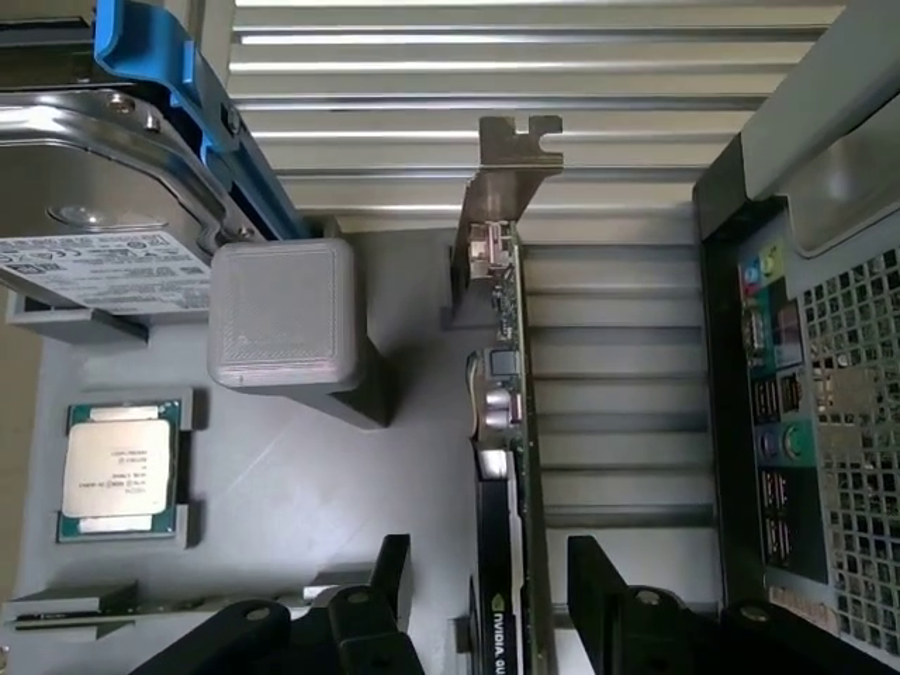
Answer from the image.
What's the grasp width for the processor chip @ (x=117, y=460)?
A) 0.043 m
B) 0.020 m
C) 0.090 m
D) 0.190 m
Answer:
A)
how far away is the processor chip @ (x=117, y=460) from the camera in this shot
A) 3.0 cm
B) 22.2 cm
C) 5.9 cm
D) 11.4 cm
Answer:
B)
